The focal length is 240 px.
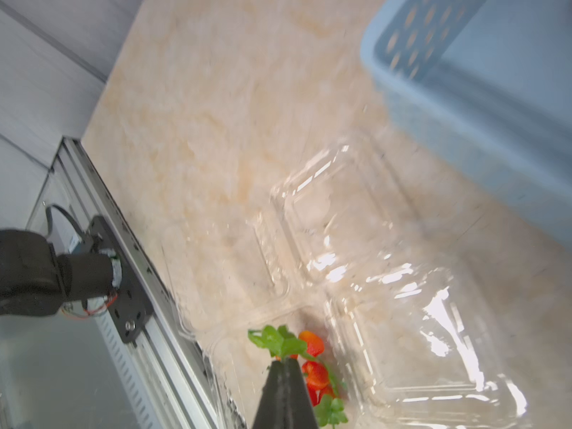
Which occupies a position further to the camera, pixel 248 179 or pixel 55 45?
pixel 55 45

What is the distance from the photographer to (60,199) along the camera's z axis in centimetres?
44.7

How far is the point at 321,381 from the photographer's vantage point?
0.630 feet

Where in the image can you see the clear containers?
(411, 334)

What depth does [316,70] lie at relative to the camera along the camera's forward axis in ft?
0.797

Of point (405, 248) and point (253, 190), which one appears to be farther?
point (253, 190)

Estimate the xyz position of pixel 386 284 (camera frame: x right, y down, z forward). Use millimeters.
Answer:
(82, 54, 196)

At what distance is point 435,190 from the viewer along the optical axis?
187 mm

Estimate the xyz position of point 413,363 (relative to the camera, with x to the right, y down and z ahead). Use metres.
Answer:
(0.099, 0.108, 0.182)

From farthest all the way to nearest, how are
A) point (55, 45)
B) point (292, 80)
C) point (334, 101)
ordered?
point (55, 45) > point (292, 80) > point (334, 101)

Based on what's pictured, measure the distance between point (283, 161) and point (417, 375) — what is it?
0.682 feet

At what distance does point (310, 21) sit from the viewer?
0.251 metres

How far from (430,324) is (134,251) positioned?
1.226 feet

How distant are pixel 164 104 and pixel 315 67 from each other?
225mm

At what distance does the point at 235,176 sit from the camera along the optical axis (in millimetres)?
276

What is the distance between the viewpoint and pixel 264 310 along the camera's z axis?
0.244 metres

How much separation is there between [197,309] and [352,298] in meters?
0.185

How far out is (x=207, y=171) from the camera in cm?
29.6
